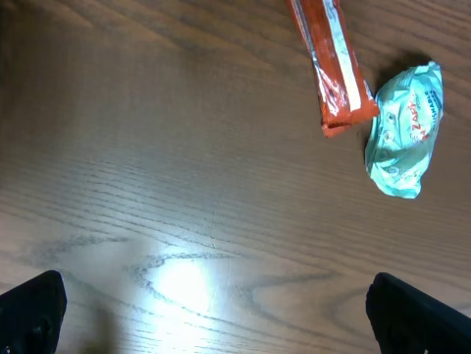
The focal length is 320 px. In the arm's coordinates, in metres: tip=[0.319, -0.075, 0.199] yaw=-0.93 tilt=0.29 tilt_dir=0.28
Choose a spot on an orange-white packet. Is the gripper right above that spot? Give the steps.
Orange-white packet: pixel (347, 102)
Where the gripper would land: (188, 171)
Error right in the picture ≈ 0.135 m
Error up in the picture ≈ 0.065 m
Picture right, in the arm's axes = (cos(yaw), sin(yaw)) = (cos(-0.93), sin(-0.93)) = (0.598, -0.802)
Picture up, in the arm's axes = (-sin(yaw), cos(yaw)) = (0.802, 0.598)
Move = error right · picture right + error up · picture up = 0.135 · (0.598, -0.802) + 0.065 · (0.802, 0.598) = (0.133, -0.069) m
Goal = tip + move = (0.319, -0.075) + (0.133, -0.069) = (0.452, -0.144) m
Distance to move = √(0.133² + (-0.069)²) = 0.150 m
Lined up (within 0.02 m)? 0.150 ≥ 0.02, so no
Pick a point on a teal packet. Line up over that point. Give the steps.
Teal packet: pixel (404, 131)
Where the gripper would land: (188, 171)
Error right in the picture ≈ 0.186 m
Error up in the picture ≈ 0.042 m
Picture right, in the arm's axes = (cos(yaw), sin(yaw)) = (cos(-0.93), sin(-0.93)) = (0.598, -0.802)
Picture up, in the arm's axes = (-sin(yaw), cos(yaw)) = (0.802, 0.598)
Move = error right · picture right + error up · picture up = 0.186 · (0.598, -0.802) + 0.042 · (0.802, 0.598) = (0.145, -0.124) m
Goal = tip + move = (0.319, -0.075) + (0.145, -0.124) = (0.464, -0.199) m
Distance to move = √(0.145² + (-0.124)²) = 0.191 m
Lined up to begin with (within 0.02 m)? 0.191 ≥ 0.02, so no
